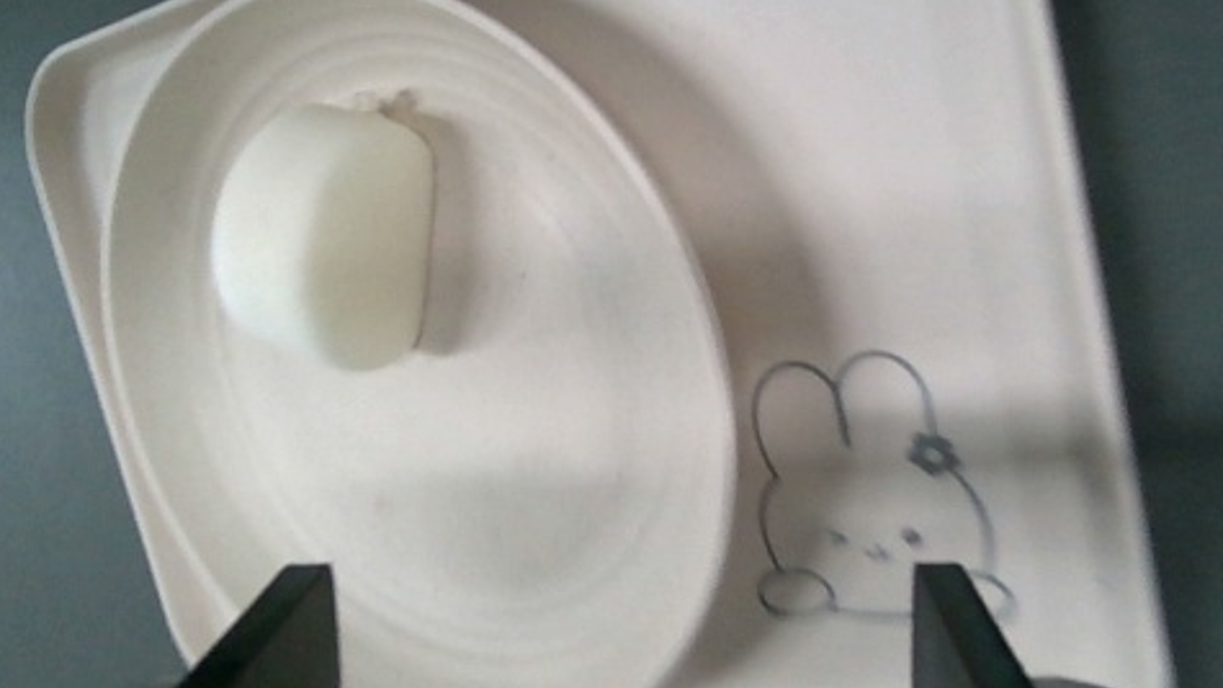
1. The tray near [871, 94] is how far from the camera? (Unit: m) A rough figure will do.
0.21 m
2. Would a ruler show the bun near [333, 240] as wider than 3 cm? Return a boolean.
true
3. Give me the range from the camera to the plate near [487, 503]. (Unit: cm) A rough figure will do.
28 cm
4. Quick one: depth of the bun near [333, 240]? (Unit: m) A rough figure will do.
0.24 m
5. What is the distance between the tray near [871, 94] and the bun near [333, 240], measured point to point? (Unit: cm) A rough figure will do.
13 cm
